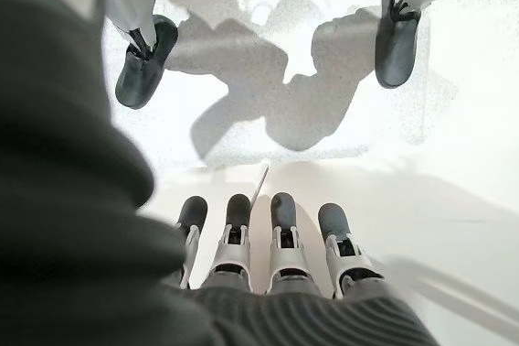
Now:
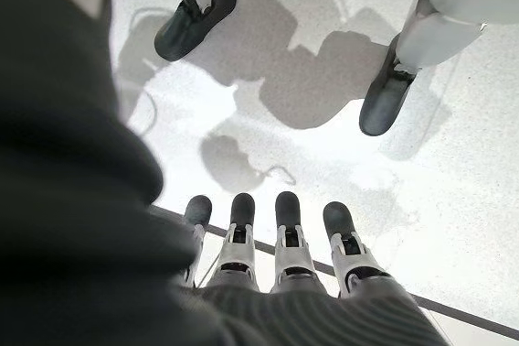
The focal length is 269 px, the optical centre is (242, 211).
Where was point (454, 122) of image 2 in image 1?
out of view
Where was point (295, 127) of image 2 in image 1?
[283, 30]
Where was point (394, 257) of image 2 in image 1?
[441, 122]
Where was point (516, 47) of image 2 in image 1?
out of view
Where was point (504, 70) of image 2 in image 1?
out of view
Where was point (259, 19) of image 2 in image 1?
out of view
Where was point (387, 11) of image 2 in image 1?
out of view
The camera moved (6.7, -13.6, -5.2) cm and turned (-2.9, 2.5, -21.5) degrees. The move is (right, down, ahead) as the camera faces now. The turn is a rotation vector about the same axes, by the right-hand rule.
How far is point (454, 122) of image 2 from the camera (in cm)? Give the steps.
Same point in image 1: out of view, so can't triangulate
Depth by eye ≈ 46.9 cm
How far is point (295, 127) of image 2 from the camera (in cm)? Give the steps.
Same point in image 1: (283, 30)
Lens distortion: small
With the camera's turn undone = (283, 30) rotated by (2.9, -2.5, 21.5) degrees = (340, 39)
Disparity in y = 39 − 127 = -88 px
Pixels from centre = 39 − 211 = -172 px
Depth = (focal length × move down − pixels from centre × move ahead) ÷ disparity = (269 × (-13.6) − (-172) × (-5.2)) ÷ (-88) = (-3658.4 − 894.4) ÷ (-88) = -4552.8 ÷ (-88) = 51.7 cm
